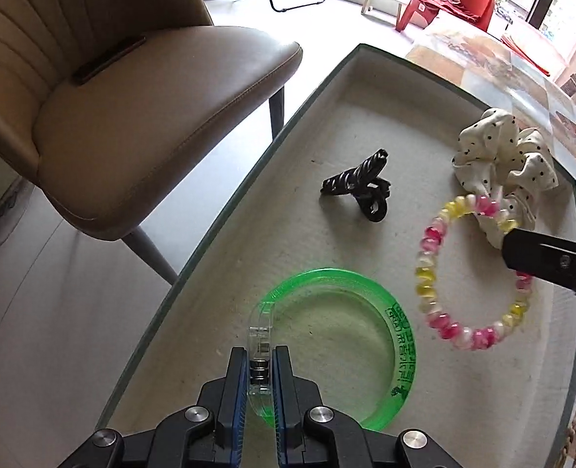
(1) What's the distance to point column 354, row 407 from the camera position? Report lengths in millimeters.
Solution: That's 115 millimeters.
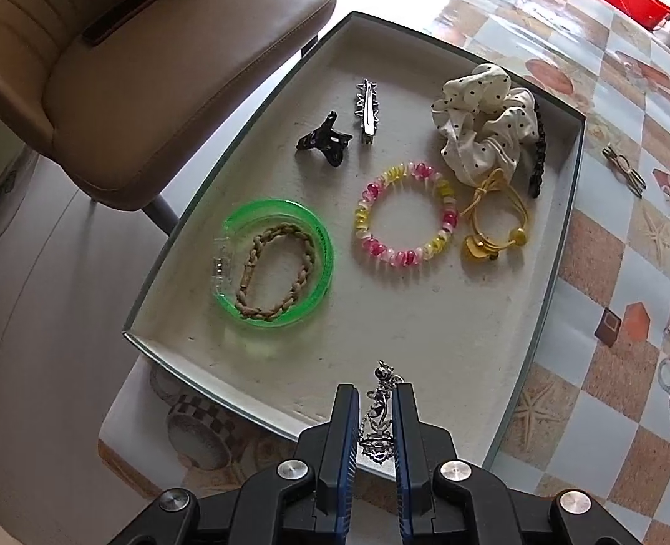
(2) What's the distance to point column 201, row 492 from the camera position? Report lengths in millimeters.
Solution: That's 191 millimeters.
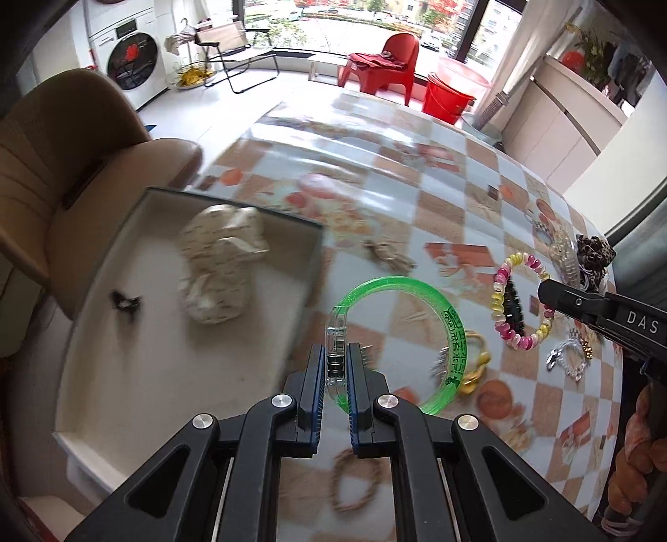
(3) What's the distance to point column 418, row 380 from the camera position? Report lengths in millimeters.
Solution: That's 205 millimeters.
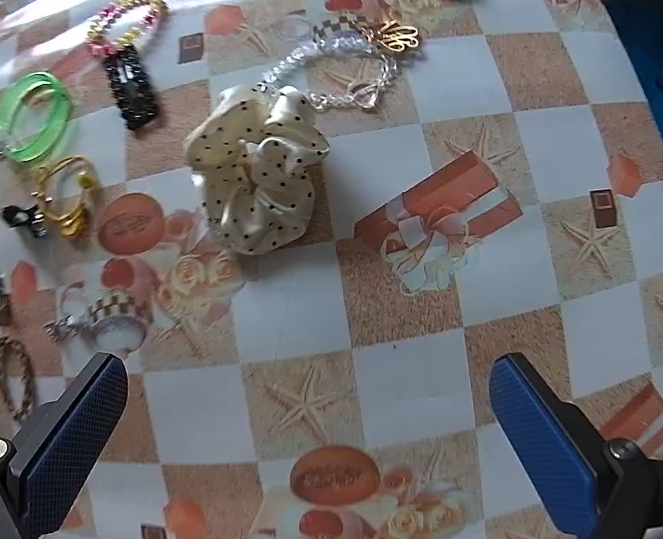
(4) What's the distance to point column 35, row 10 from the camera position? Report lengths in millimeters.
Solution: That's 285 millimeters.
